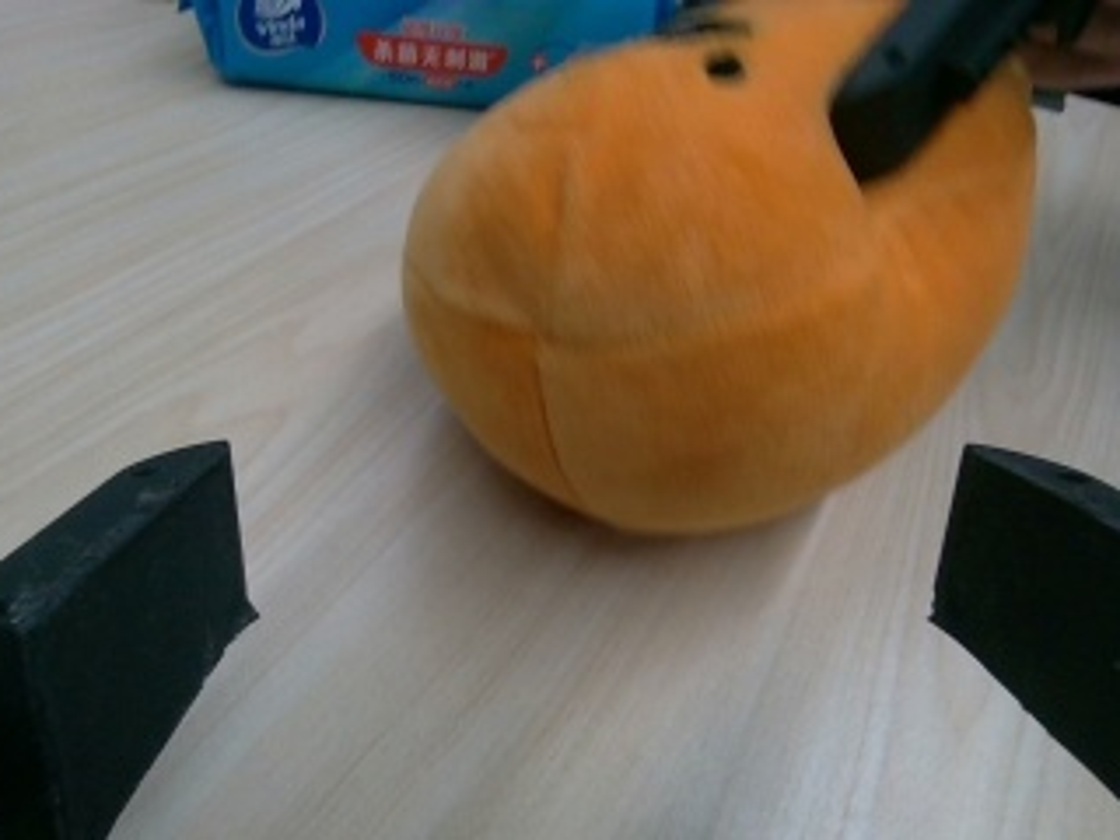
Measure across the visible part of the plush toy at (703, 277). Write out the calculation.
Actual size ~ 12.8 cm
Edge pixels: (434, 380), (1035, 151)
Apparent size = sqrt((1035 - 434)**2 + (380 - 151)**2) = 643 px
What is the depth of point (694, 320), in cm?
12.5
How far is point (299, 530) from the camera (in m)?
0.169
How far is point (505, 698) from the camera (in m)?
0.146
